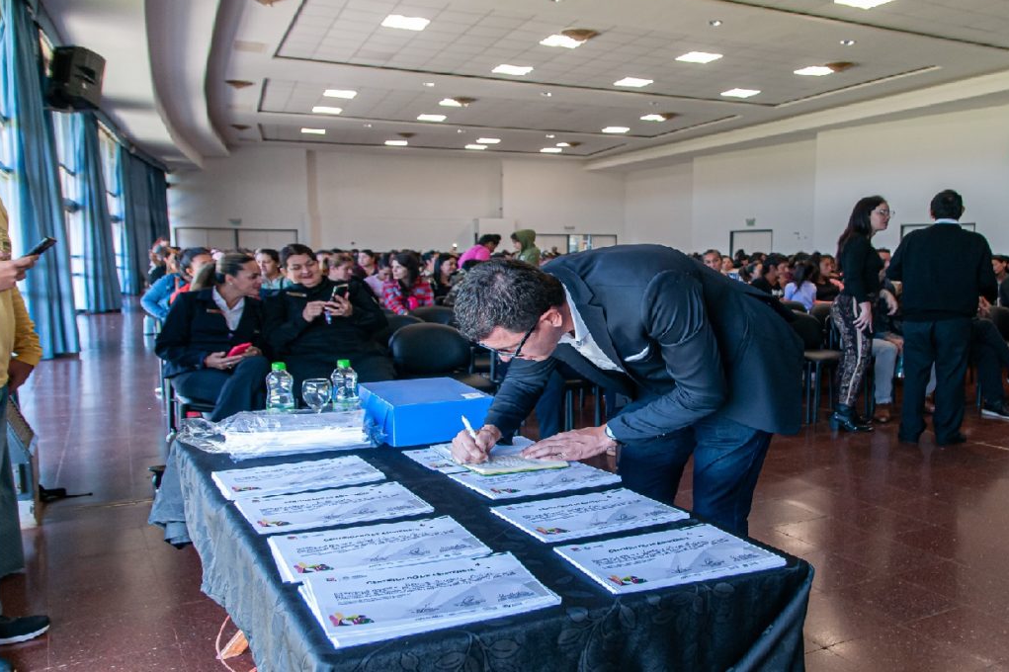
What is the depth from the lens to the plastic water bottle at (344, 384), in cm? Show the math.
Opposite edges: (342, 359), (345, 410)
Real span across the line of sight ≈ 18.0 cm
Span in the image = sqrt((345 - 342)^2 + (410 - 359)^2) = 51 px
Focal length ≈ 820 px
Depth = focal length * real span / span in the image = 820 * 18.0 / 51 = 289.4 cm
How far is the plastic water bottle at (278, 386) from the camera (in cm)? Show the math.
Opposite edges: (279, 361), (280, 411)
Real span across the line of sight ≈ 17.7 cm
Span in the image = sqrt((280 - 279)^2 + (411 - 361)^2) = 50 px
Depth = focal length * real span / span in the image = 820 * 17.7 / 50 = 290.3 cm
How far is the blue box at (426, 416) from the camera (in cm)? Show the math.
Opposite edges: (361, 408), (493, 398)
Real span across the line of sight ≈ 35.7 cm
Span in the image = sqrt((493 - 361)^2 + (408 - 398)^2) = 132 px
Depth = focal length * real span / span in the image = 820 * 35.7 / 132 = 221.8 cm
